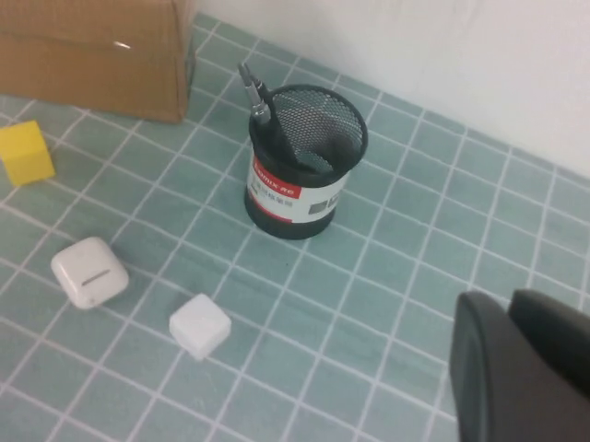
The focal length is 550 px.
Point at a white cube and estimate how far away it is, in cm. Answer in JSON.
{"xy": [200, 324], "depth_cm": 44.6}
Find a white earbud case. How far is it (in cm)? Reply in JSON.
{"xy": [88, 271], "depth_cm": 44.8}
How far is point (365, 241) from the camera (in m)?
0.570
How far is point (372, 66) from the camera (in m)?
0.651
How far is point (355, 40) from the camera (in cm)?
63.4
